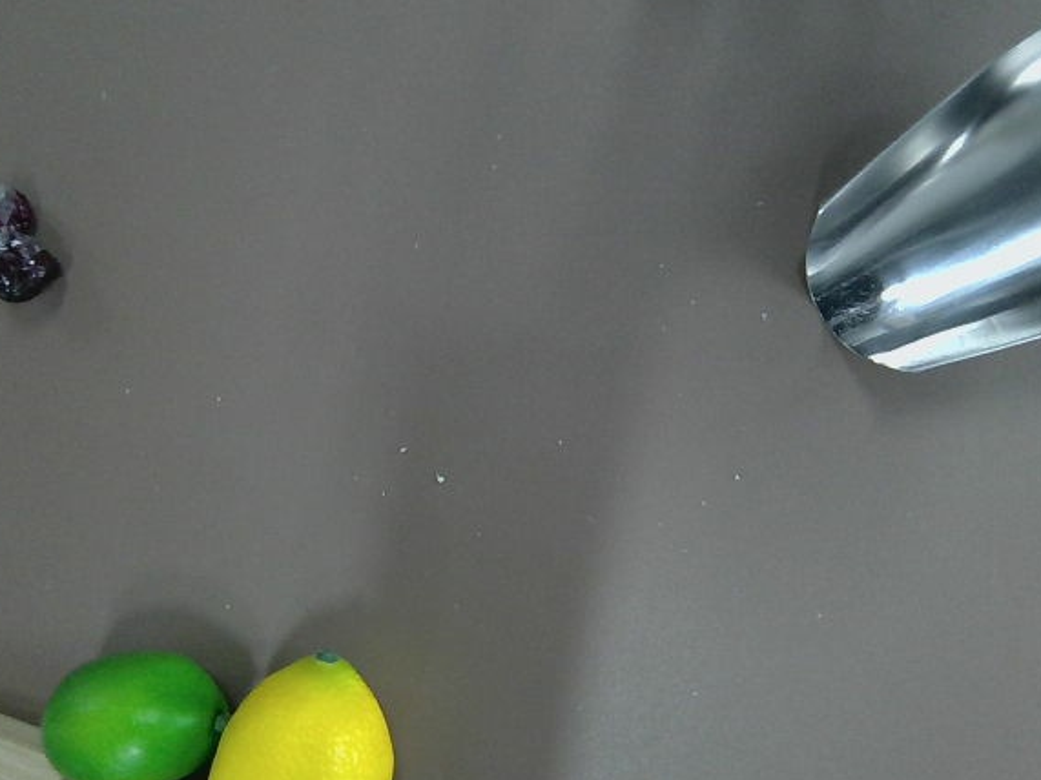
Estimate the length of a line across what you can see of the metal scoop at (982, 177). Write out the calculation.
Physical size ≈ 9.3 cm
Edges: (957, 88), (1029, 341)
Size in pixels = √((1029 - 957)² + (341 - 88)²) = 263 px
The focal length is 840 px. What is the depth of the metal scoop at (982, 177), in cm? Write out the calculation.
Distance = focal length · physical size / size in pixels = 840 · 9.3 / 263 = 29.7 cm
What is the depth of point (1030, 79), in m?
0.290
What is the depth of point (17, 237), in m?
0.347
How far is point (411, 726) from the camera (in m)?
0.350
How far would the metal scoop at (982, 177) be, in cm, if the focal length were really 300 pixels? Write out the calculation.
Distance = focal length · physical size / size in pixels = 300 · 9.3 / 263 = 10.6 cm
